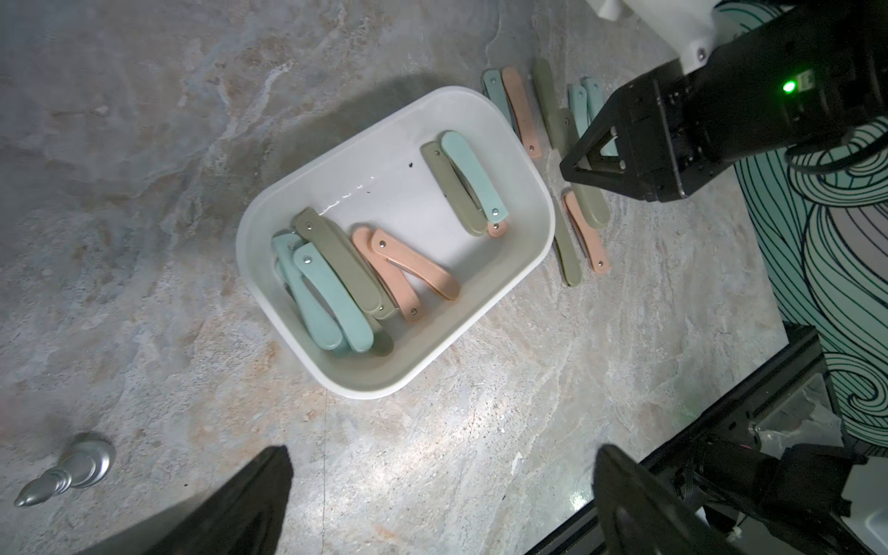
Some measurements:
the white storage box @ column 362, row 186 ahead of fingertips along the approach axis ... 24 cm
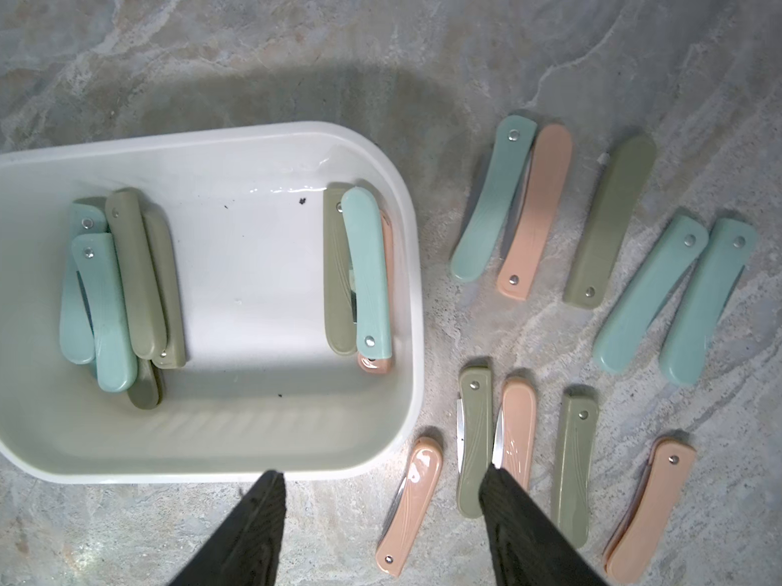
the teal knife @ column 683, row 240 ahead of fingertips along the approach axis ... 13 cm
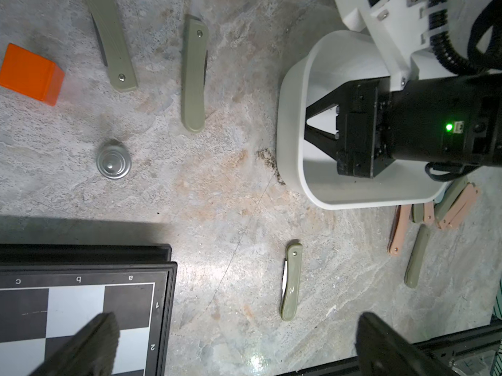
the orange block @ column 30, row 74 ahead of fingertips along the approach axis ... 13 cm
